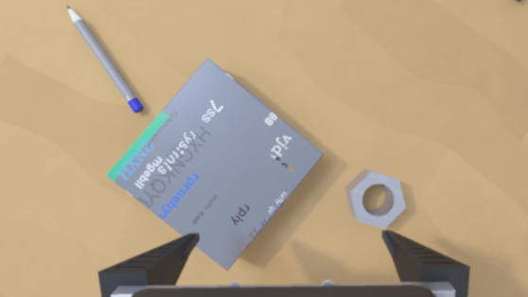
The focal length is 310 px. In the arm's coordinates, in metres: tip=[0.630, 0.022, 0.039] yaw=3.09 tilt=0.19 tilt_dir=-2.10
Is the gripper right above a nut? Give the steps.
Nut: at (387, 206)
Spot straight below the gripper: (287, 205)
Offset right in the picture ≈ 0.078 m
Offset up in the picture ≈ -0.001 m
Picture right, in the arm's axes = (cos(yaw), sin(yaw)) = (cos(3.09), sin(3.09)) = (-0.999, 0.052)
Picture up, in the arm's axes = (-sin(yaw), cos(yaw)) = (-0.052, -0.999)
Move = offset right × picture right + offset up × picture up = 0.078 × (-0.999, 0.052) + (-0.001) × (-0.052, -0.999) = (-0.078, 0.005) m
Goal = tip + move = (0.630, 0.022) + (-0.078, 0.005) = (0.552, 0.027) m
Length of the move = √((-0.078)² + 0.005²) = 0.078 m
Lined up (within 0.02 m)? 0.078 ≥ 0.02, so no
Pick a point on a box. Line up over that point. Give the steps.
Box: at (216, 164)
Spot straight below the gripper: (287, 205)
Offset right in the picture ≈ -0.050 m
Offset up in the picture ≈ 0.036 m
Picture right, in the arm's axes = (cos(yaw), sin(yaw)) = (cos(3.09), sin(3.09)) = (-0.999, 0.052)
Picture up, in the arm's axes = (-sin(yaw), cos(yaw)) = (-0.052, -0.999)
Move = offset right × picture right + offset up × picture up = -0.050 × (-0.999, 0.052) + 0.036 × (-0.052, -0.999) = (0.048, -0.039) m
Goal = tip + move = (0.630, 0.022) + (0.048, -0.039) = (0.678, -0.017) m
Length of the move = √(0.048² + (-0.039)²) = 0.062 m
Lined up to begin with (within 0.02 m)? 0.062 ≥ 0.02, so no
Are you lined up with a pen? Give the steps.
Pen: at (106, 61)
Spot straight below the gripper: (287, 205)
Offset right in the picture ≈ -0.133 m
Offset up in the picture ≈ 0.112 m
Picture right, in the arm's axes = (cos(yaw), sin(yaw)) = (cos(3.09), sin(3.09)) = (-0.999, 0.052)
Picture up, in the arm's axes = (-sin(yaw), cos(yaw)) = (-0.052, -0.999)
Move = offset right × picture right + offset up × picture up = -0.133 × (-0.999, 0.052) + 0.112 × (-0.052, -0.999) = (0.127, -0.119) m
Goal = tip + move = (0.630, 0.022) + (0.127, -0.119) = (0.757, -0.097) m
Length of the move = √(0.127² + (-0.119)²) = 0.174 m
Lined up (within 0.02 m)? 0.174 ≥ 0.02, so no
